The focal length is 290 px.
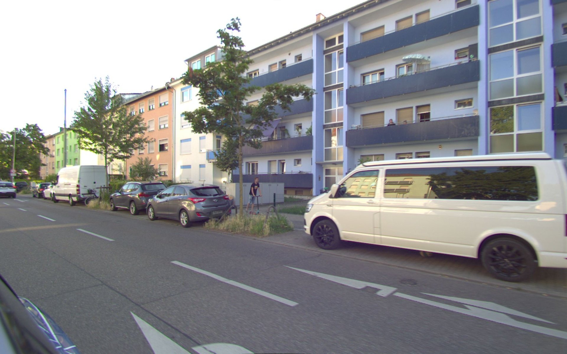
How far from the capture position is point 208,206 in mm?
10199

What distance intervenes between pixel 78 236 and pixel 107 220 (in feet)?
12.5

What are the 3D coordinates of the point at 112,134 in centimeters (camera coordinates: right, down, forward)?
(-955, -228, 1684)

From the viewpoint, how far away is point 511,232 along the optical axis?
4803mm

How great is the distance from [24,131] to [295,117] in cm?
4363

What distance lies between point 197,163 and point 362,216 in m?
27.0

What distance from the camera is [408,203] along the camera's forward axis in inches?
221

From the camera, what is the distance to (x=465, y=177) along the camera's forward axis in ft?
16.7

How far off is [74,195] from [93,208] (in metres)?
3.26

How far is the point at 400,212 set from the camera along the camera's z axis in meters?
5.70

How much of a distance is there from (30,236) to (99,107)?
11.0 meters

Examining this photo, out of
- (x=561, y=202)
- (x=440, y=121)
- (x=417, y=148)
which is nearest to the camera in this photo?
(x=561, y=202)

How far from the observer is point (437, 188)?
546 cm

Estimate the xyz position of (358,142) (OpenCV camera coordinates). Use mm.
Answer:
(5092, -2096, 19019)

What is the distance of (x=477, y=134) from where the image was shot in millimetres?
14796

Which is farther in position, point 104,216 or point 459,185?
point 104,216

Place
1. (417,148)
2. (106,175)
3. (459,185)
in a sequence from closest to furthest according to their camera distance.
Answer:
(459,185) < (417,148) < (106,175)

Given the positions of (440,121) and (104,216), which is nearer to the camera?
(104,216)

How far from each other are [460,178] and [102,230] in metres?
9.63

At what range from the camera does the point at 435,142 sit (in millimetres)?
17072

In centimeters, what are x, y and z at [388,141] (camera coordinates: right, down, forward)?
(661, -204, 1776)

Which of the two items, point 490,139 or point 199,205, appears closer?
point 199,205

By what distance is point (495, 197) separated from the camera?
476 cm
